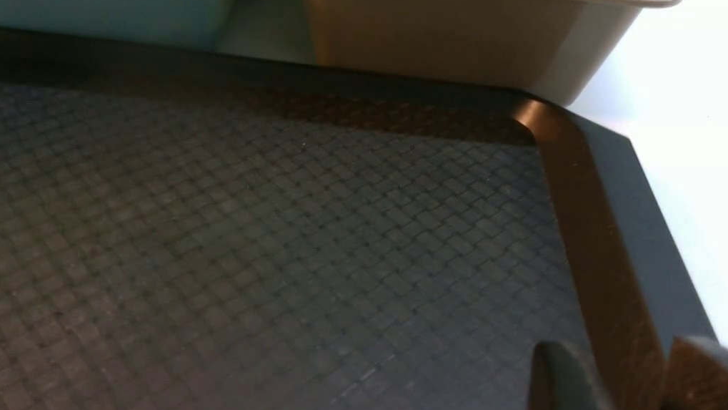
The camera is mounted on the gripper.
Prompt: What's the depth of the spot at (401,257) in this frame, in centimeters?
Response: 29.1 cm

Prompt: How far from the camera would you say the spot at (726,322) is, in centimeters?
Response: 29.6 cm

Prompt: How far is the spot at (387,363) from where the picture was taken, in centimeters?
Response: 24.5 cm

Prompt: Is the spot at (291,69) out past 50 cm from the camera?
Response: no

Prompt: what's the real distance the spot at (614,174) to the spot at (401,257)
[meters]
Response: 0.113 m

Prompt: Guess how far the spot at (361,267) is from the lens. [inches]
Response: 11.2 in

